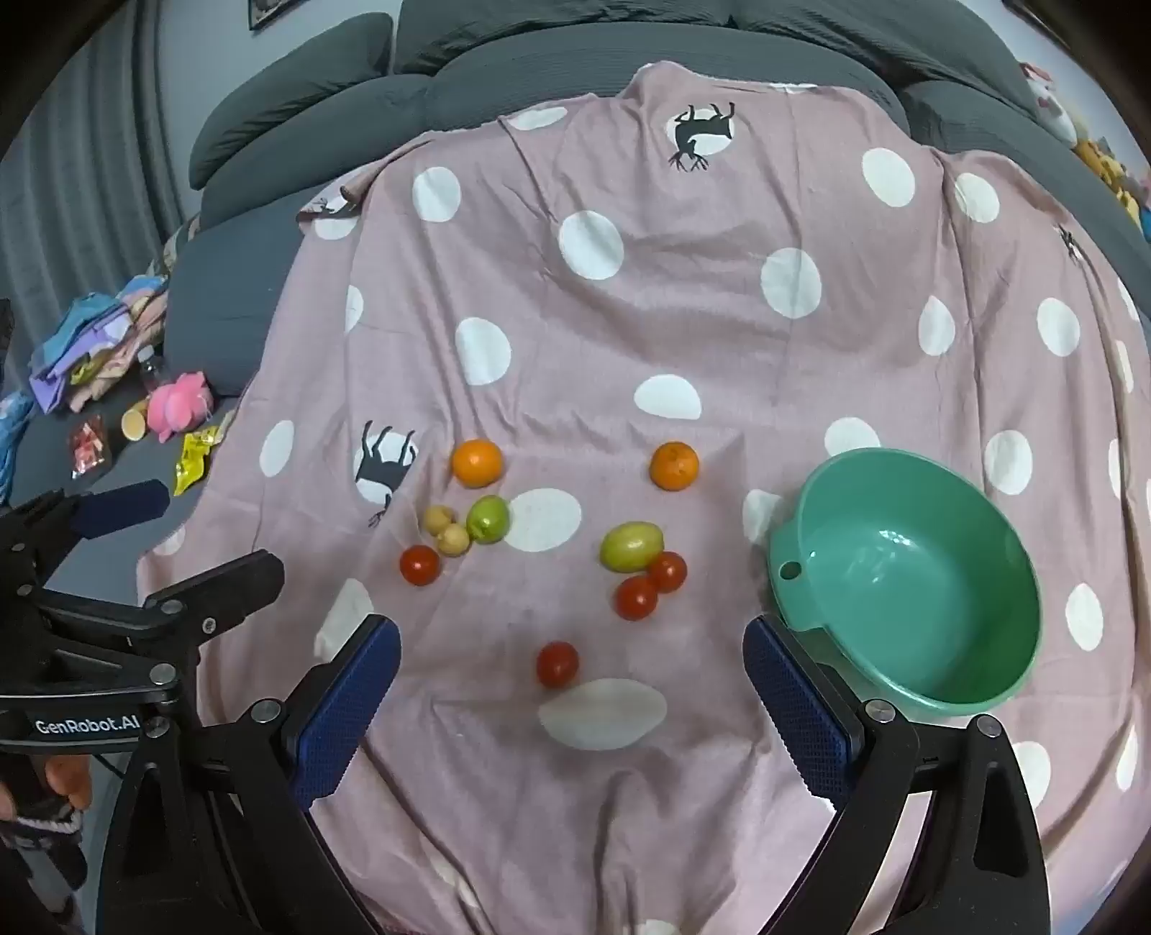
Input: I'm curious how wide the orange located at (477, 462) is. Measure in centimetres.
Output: About 4.8 cm across.
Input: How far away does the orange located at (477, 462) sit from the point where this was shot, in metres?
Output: 0.373 m from the camera.
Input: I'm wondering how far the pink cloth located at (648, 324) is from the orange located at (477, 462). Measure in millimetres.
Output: I'd say 208 mm.
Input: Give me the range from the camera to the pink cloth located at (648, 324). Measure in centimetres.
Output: Its depth is about 40.2 cm.
